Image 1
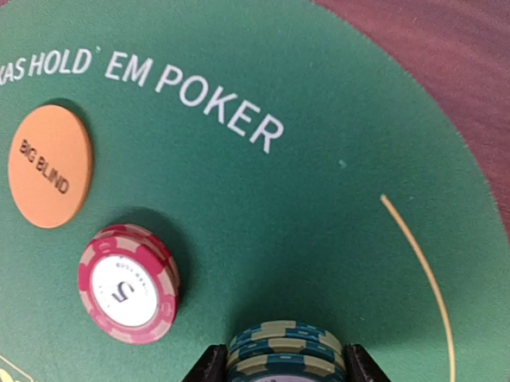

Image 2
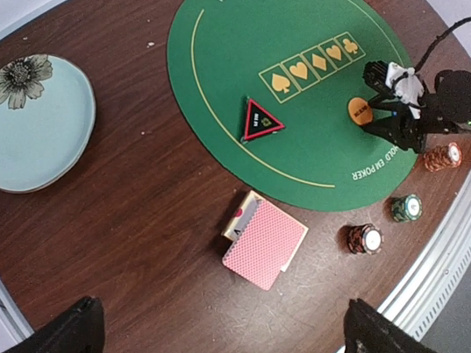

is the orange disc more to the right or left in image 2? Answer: right
